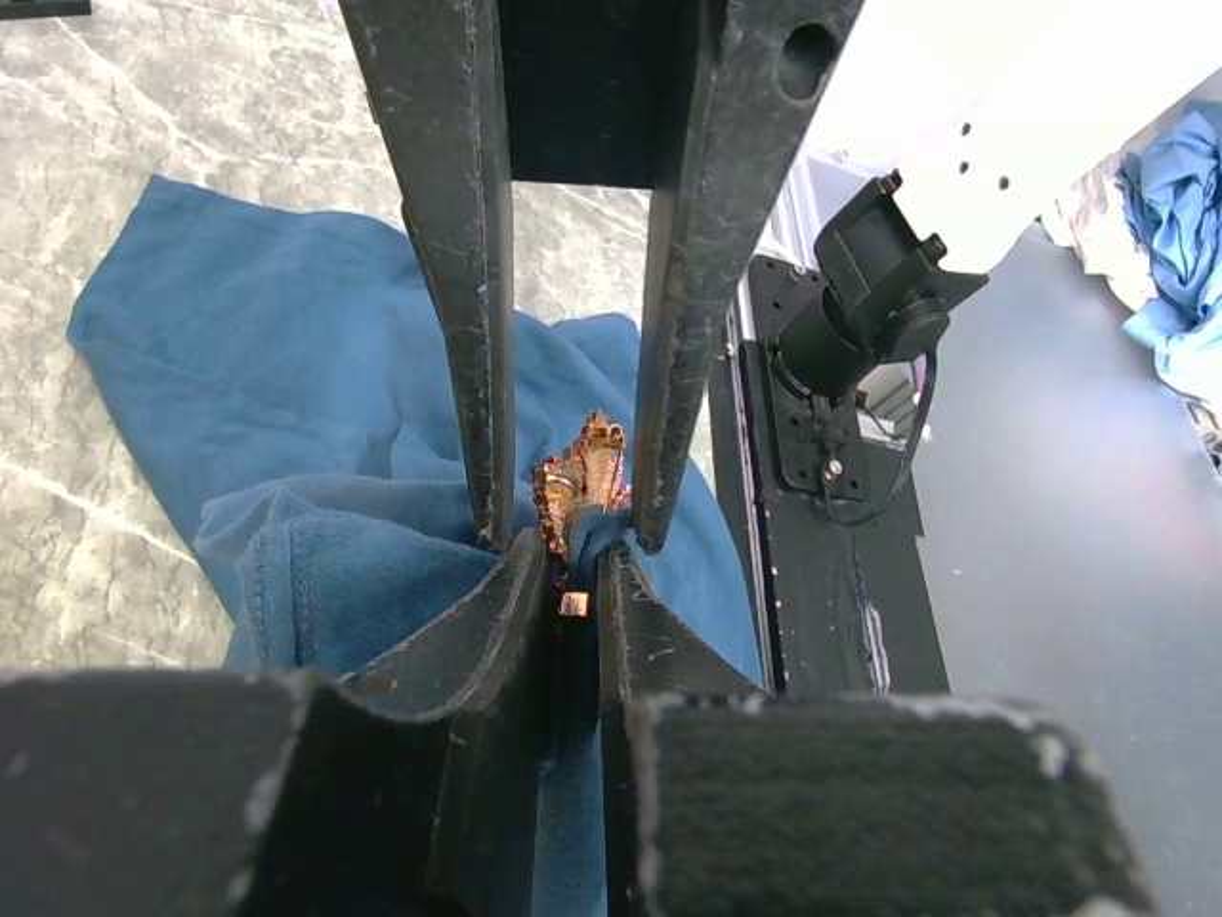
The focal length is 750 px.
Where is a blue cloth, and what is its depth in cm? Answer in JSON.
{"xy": [1173, 182], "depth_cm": 70.1}
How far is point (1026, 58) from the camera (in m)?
0.342
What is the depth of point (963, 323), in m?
0.639
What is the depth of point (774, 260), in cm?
57.2
